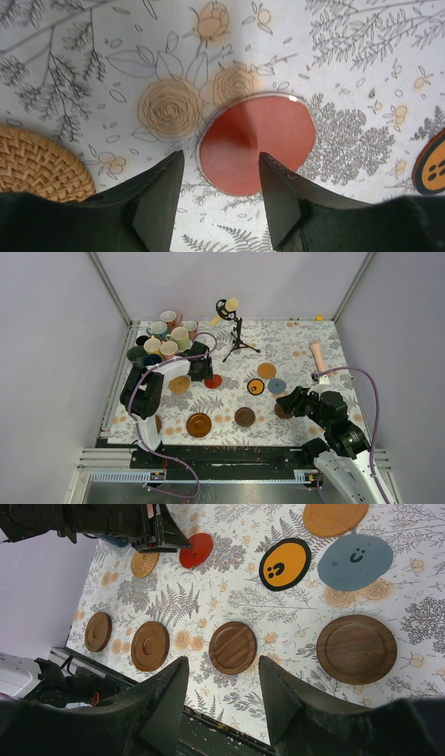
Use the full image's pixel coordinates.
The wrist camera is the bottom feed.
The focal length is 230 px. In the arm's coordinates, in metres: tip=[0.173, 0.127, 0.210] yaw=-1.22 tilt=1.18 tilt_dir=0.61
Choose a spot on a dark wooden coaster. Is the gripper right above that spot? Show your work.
Dark wooden coaster: pixel (355, 648)
Where the gripper would land: (302, 673)
Offset right in the picture ~ 0.070 m
Offset up in the picture ~ 0.030 m
Picture right, in the arm's axes = (cos(yaw), sin(yaw)) = (cos(-1.22), sin(-1.22)) = (0.344, -0.939)
Picture up, in the arm's axes = (-sin(yaw), cos(yaw)) = (0.939, 0.344)
Move = offset right * picture right + offset up * picture up = 0.070 * (0.344, -0.939) + 0.030 * (0.939, 0.344) = (0.052, -0.055) m
Goal = tip + move = (0.173, 0.127) + (0.052, -0.055) = (0.225, 0.072) m
Length of the move = sqrt(0.052**2 + (-0.055)**2) = 0.076 m
Lined up (within 0.02 m)? 0.076 >= 0.02, so no
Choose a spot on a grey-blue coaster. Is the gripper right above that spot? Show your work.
Grey-blue coaster: pixel (355, 562)
Where the gripper would land: (302, 673)
Offset right in the picture ~ 0.083 m
Offset up in the picture ~ 0.149 m
Picture right, in the arm's axes = (cos(yaw), sin(yaw)) = (cos(-1.22), sin(-1.22)) = (0.344, -0.939)
Picture up, in the arm's axes = (-sin(yaw), cos(yaw)) = (0.939, 0.344)
Move = offset right * picture right + offset up * picture up = 0.083 * (0.344, -0.939) + 0.149 * (0.939, 0.344) = (0.168, -0.027) m
Goal = tip + move = (0.173, 0.127) + (0.168, -0.027) = (0.341, 0.100) m
Length of the move = sqrt(0.168**2 + (-0.027)**2) = 0.170 m
Lined up (within 0.02 m)? 0.170 >= 0.02, so no
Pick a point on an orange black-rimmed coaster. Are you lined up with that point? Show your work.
Orange black-rimmed coaster: pixel (284, 563)
Where the gripper would land: (302, 673)
Offset right in the picture ~ -0.014 m
Offset up in the picture ~ 0.175 m
Picture right, in the arm's axes = (cos(yaw), sin(yaw)) = (cos(-1.22), sin(-1.22)) = (0.344, -0.939)
Picture up, in the arm's axes = (-sin(yaw), cos(yaw)) = (0.939, 0.344)
Move = offset right * picture right + offset up * picture up = -0.014 * (0.344, -0.939) + 0.175 * (0.939, 0.344) = (0.160, 0.073) m
Goal = tip + move = (0.173, 0.127) + (0.160, 0.073) = (0.333, 0.200) m
Length of the move = sqrt(0.160**2 + 0.073**2) = 0.176 m
Lined up (within 0.02 m)? 0.176 >= 0.02, so no
